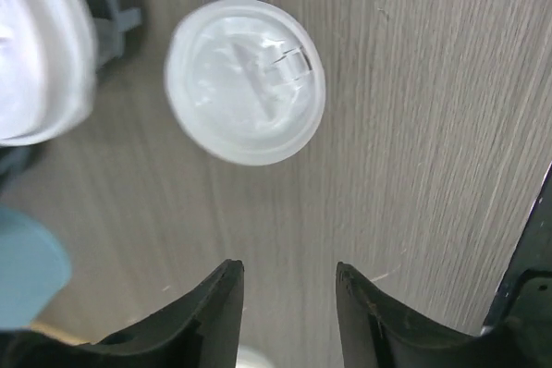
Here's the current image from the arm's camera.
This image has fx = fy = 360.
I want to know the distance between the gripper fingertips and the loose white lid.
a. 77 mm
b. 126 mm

b

